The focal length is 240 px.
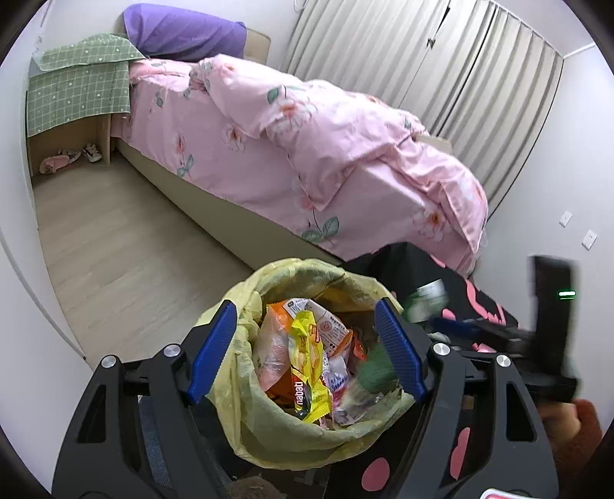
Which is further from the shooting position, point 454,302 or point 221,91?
point 221,91

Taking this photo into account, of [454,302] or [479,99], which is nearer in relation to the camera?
[454,302]

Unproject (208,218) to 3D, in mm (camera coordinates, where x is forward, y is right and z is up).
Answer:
(867, -373, 103)

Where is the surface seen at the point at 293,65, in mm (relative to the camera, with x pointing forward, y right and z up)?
(2030, -113, 1964)

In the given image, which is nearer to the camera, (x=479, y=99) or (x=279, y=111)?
(x=279, y=111)

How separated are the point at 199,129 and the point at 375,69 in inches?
76.85

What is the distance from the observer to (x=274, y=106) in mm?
469

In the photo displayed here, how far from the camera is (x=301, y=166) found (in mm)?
509

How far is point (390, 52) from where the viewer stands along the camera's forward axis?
1567 mm

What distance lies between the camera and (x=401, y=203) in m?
0.516

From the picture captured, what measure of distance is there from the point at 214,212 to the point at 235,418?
772 millimetres

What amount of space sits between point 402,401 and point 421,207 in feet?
1.412

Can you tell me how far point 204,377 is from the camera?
2.76 inches

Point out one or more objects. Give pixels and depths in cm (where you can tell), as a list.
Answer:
- pink floral duvet [307,134]: 46.3 cm
- green cloth [81,92]
- blurred green scrap [377,374]: 24.9 cm
- yellow bag [246,380]: 16.9 cm

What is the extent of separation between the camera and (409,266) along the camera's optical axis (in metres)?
0.392

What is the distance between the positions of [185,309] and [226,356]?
24.13 inches

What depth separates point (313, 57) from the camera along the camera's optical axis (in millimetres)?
1898

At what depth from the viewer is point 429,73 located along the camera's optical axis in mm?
1497
